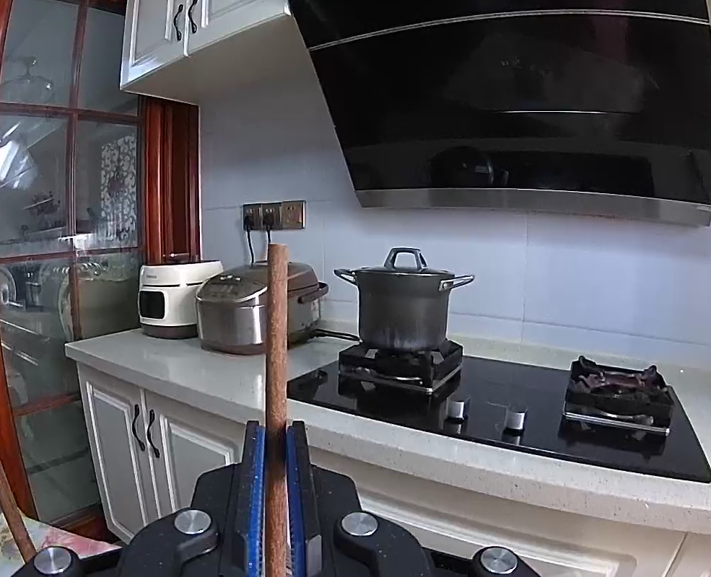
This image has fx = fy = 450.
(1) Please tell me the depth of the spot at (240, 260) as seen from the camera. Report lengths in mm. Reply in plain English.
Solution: Roughly 1522 mm from the viewpoint.
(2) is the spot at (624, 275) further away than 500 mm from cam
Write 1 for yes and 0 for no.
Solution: 1
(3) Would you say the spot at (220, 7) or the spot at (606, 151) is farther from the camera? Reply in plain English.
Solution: The spot at (220, 7) is further.
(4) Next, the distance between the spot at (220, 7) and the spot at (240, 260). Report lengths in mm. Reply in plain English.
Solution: Straight line: 858 mm.
